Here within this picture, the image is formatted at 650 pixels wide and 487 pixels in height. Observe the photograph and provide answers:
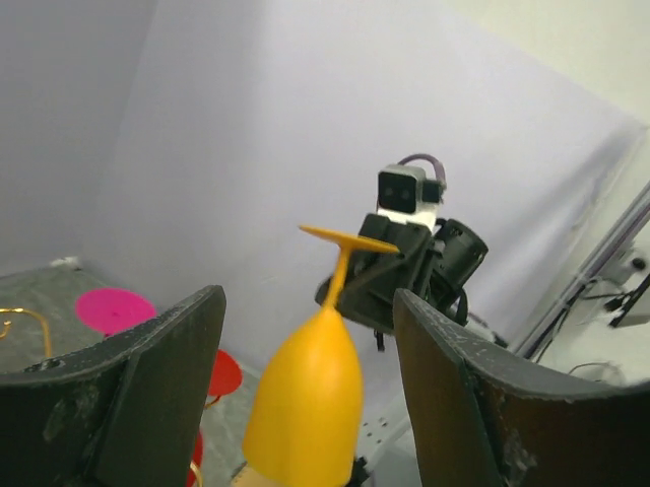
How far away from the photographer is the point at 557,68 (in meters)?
0.773

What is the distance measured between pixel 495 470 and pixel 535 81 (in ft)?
2.898

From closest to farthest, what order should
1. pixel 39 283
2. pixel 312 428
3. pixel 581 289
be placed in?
pixel 312 428, pixel 581 289, pixel 39 283

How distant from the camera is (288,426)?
252 millimetres

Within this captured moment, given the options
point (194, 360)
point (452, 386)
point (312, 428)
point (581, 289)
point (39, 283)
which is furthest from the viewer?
point (39, 283)

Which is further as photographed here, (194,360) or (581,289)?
(581,289)

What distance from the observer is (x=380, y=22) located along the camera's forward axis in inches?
30.30

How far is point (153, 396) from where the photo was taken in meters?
0.090

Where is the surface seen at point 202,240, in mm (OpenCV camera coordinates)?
(-283, -12, 927)

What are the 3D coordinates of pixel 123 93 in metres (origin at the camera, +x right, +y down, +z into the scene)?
(-0.436, -0.332, 0.856)

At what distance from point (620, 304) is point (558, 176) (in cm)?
29.9

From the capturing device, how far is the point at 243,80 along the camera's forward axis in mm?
825

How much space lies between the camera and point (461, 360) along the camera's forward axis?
0.083 meters

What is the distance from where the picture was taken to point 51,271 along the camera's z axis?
0.896m

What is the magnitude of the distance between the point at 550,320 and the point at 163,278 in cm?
86.8

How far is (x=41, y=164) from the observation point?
765 mm

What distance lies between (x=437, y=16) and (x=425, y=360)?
83.0 centimetres

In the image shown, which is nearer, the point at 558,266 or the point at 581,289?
the point at 581,289

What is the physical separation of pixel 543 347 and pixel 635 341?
9.60 inches

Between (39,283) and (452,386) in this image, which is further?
(39,283)

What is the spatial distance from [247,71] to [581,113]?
26.78 inches

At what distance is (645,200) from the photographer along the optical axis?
0.694 metres

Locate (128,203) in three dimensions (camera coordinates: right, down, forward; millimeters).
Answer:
(-466, -102, 943)
